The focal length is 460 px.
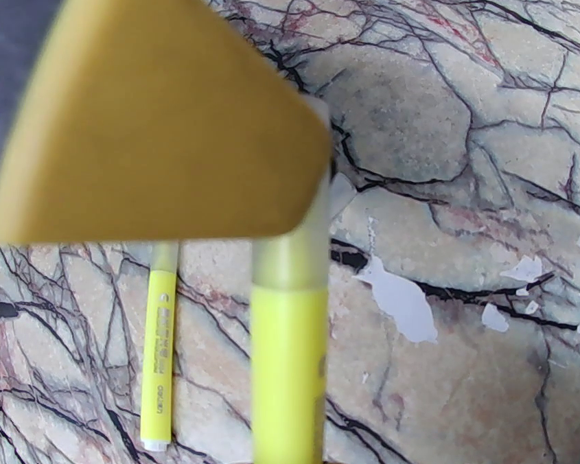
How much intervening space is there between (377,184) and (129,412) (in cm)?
18.5

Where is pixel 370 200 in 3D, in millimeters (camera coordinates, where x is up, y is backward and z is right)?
(17, -245, 43)

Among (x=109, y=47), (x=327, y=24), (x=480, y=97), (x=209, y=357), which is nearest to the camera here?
(x=109, y=47)

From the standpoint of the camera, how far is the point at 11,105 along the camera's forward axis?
1.39 inches

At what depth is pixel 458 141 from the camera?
0.807ft

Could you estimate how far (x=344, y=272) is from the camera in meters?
0.232

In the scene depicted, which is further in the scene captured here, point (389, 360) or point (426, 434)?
point (389, 360)

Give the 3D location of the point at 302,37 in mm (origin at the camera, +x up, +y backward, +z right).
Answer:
(144, -321, 9)

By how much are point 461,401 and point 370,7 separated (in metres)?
0.279

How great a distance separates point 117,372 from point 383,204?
17.5cm

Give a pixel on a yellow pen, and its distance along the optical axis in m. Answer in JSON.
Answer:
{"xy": [286, 375], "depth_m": 0.081}

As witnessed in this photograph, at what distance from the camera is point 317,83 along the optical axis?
0.295m

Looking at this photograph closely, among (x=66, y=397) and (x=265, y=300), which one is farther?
(x=66, y=397)

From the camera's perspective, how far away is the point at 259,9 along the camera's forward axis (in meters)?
0.352

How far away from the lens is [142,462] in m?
0.213

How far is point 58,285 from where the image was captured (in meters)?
0.281

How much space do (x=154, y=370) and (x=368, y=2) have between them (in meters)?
0.296

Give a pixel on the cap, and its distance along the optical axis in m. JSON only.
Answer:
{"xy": [292, 256], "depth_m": 0.081}

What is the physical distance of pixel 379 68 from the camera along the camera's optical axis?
28.6cm
